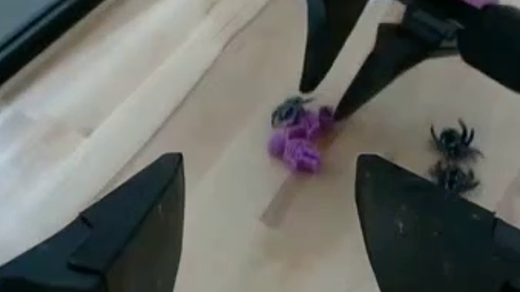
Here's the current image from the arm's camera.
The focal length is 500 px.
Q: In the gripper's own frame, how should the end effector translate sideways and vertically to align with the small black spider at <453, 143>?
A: The gripper should go 12.6 cm to the right and 7.8 cm down.
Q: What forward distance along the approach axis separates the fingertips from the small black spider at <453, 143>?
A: Close to 17.4 cm.
